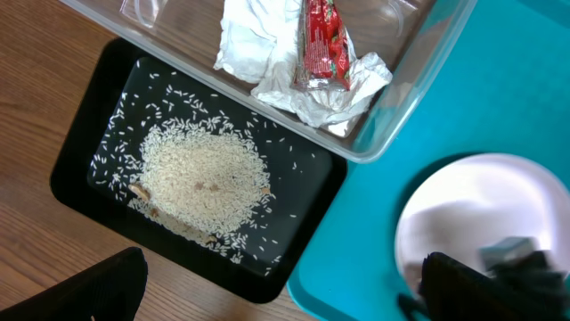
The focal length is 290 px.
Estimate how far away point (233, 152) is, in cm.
32.2
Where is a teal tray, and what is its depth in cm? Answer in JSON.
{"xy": [493, 110], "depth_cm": 30.7}
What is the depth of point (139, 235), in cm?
32.3
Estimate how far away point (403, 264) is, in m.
0.329
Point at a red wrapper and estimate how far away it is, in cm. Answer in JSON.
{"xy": [323, 63], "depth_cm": 26.3}
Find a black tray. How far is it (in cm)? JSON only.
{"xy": [305, 190], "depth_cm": 32.6}
